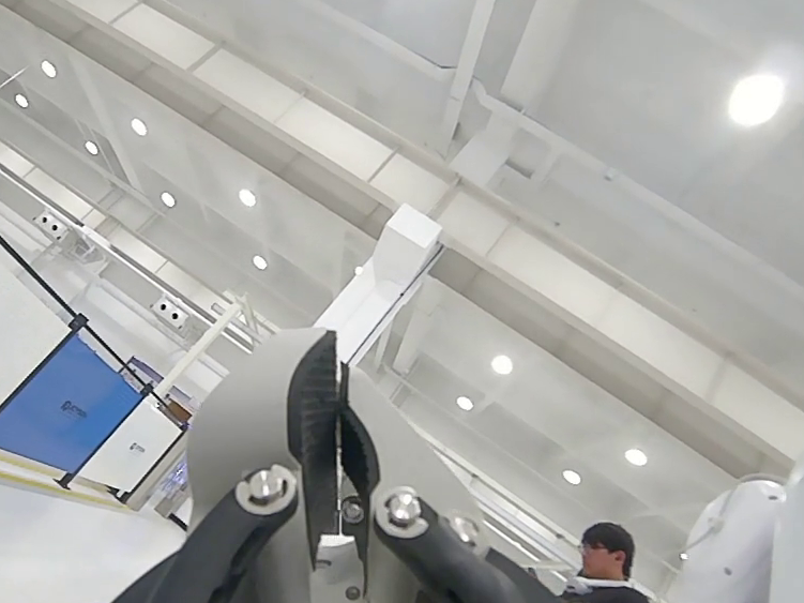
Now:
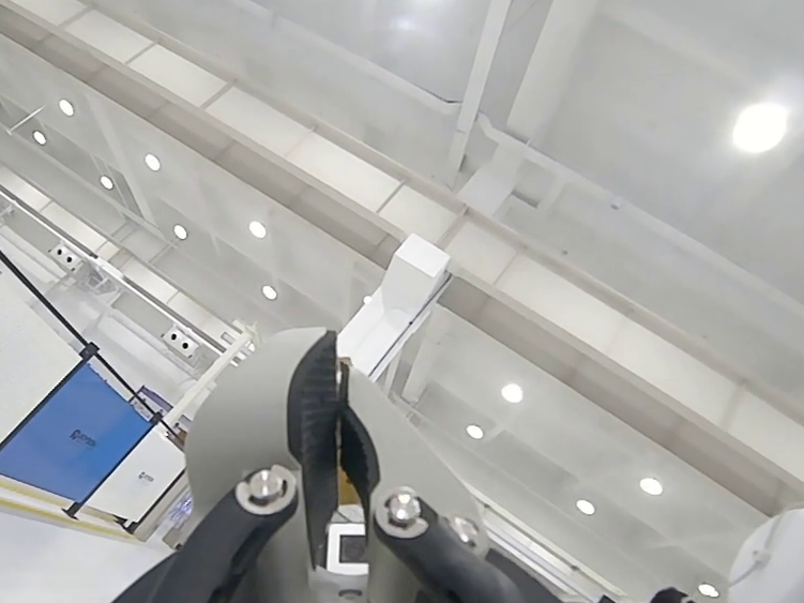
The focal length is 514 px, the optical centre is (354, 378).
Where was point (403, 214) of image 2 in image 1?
[395, 183]
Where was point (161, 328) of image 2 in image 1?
[150, 298]
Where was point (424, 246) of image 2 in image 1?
[416, 217]
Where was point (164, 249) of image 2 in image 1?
[152, 217]
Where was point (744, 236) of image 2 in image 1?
[735, 209]
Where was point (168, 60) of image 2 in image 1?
[154, 20]
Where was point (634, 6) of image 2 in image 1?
out of view
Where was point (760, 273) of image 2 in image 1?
[749, 247]
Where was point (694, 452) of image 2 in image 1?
[678, 424]
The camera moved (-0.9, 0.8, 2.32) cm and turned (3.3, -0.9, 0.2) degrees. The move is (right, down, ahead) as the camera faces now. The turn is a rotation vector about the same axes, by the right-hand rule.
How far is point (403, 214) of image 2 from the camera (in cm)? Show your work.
In image 1: (395, 183)
Lens distortion: small
Without the rotation = (395, 183) rotated by (-3.3, 0.9, -0.2) degrees = (402, 216)
Disparity in y = 216 − 214 = 2 px, too small to triangulate
Estimated depth ≈ 501.9 cm
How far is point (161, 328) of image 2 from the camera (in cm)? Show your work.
In image 1: (150, 298)
Lens distortion: small
Without the rotation = (150, 298) rotated by (-3.3, 0.9, -0.2) degrees = (160, 329)
Disparity in x = 160 − 161 = -1 px, too small to triangulate
Estimated depth ≈ 696.6 cm
